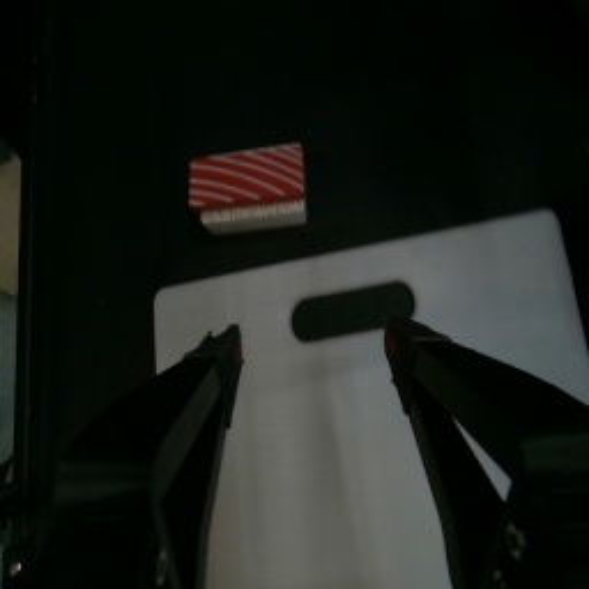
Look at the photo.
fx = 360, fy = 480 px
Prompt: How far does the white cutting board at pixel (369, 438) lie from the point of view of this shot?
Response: 23.2cm

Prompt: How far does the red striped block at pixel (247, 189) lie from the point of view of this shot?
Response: 24.6cm

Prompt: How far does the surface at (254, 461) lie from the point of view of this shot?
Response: 23.7cm

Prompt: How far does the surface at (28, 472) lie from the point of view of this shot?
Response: 25.2cm

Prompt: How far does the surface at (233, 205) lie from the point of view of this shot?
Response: 24.9cm

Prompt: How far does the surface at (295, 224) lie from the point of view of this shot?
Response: 26.5cm

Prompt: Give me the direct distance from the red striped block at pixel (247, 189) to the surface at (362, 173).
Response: 8.6cm

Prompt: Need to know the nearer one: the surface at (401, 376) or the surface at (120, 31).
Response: the surface at (401, 376)

